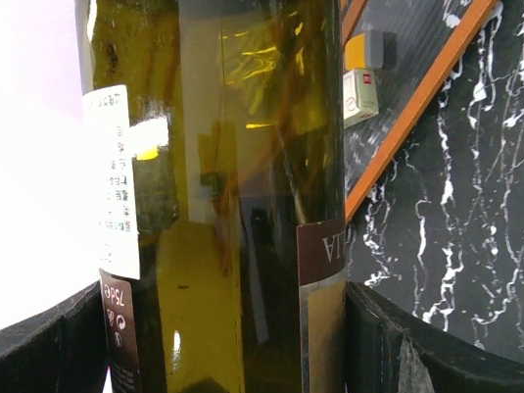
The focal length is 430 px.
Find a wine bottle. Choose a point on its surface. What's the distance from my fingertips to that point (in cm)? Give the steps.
Where the fingertips would meet: pixel (231, 290), depth ≈ 14.9 cm
Wine bottle: pixel (212, 78), depth ≈ 9.2 cm
Ahead = object depth − fingertip depth = 9.2 − 14.9 = -5.7 cm
Right of the fingertips ≈ -0.1 cm
Down from the fingertips ≈ -5.3 cm
Total distance = √(ahead² + right² + down²) = √((-5.7)² + (-0.1)² + (-5.3)²) = 7.8 cm
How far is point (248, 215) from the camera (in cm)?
9.7
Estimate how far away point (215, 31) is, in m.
0.091
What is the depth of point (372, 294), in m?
0.128
